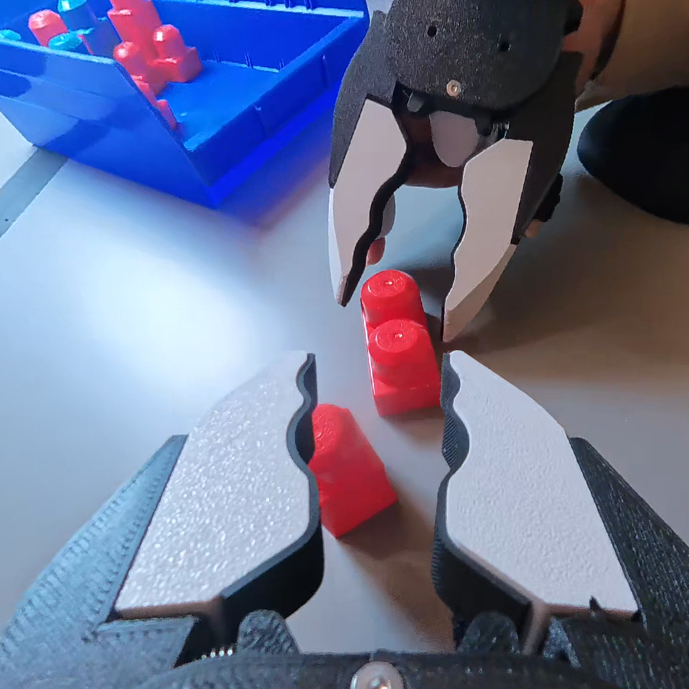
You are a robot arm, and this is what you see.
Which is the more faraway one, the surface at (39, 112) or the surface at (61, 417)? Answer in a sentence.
The surface at (39, 112) is farther.

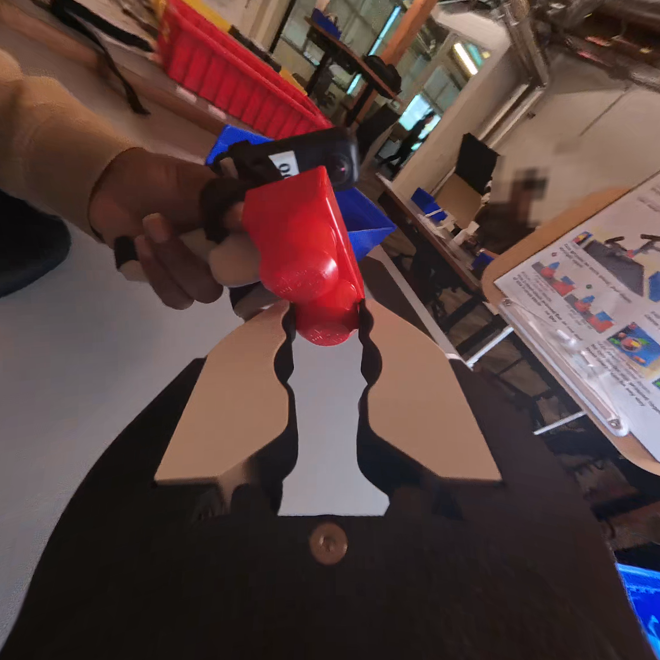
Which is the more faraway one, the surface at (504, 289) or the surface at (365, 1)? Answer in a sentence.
The surface at (365, 1) is farther.

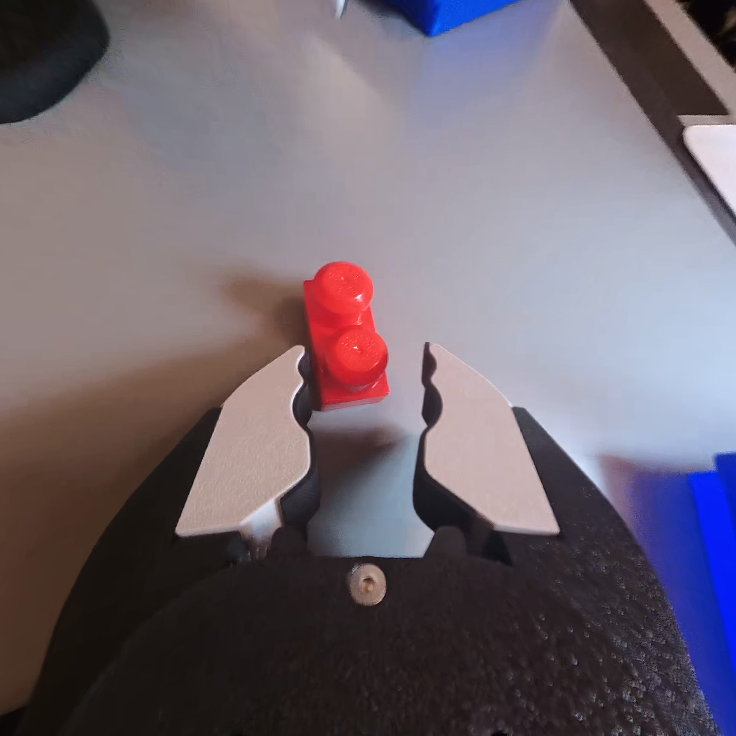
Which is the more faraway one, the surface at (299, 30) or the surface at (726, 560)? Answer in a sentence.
The surface at (299, 30) is farther.

